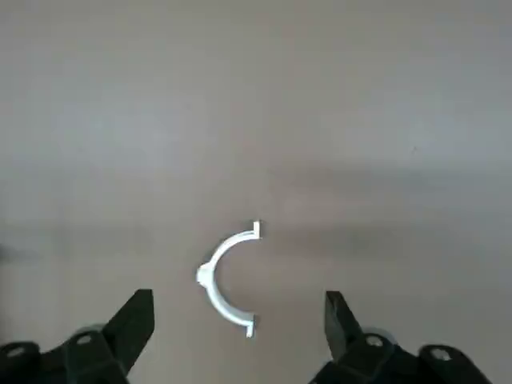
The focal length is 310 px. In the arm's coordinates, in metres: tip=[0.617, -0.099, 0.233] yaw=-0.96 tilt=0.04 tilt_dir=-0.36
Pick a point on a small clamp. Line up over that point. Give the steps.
Small clamp: pixel (206, 275)
Going straight down, the gripper lands at: (247, 217)
Offset right in the image ≈ -0.053 m
Offset up in the image ≈ -0.073 m
Image right, in the arm's axes = (cos(yaw), sin(yaw)) = (cos(-0.96), sin(-0.96)) = (0.574, -0.819)
Image up, in the arm's axes = (-sin(yaw), cos(yaw)) = (0.819, 0.574)
Move = offset right * image right + offset up * image up = -0.053 * (0.574, -0.819) + (-0.073) * (0.819, 0.574) = (-0.090, 0.002) m
Goal = tip + move = (0.617, -0.099) + (-0.090, 0.002) = (0.527, -0.097) m
Length of the move = sqrt((-0.090)^2 + 0.002^2) = 0.090 m
Lined up to begin with (within 0.02 m)? 0.090 >= 0.02, so no
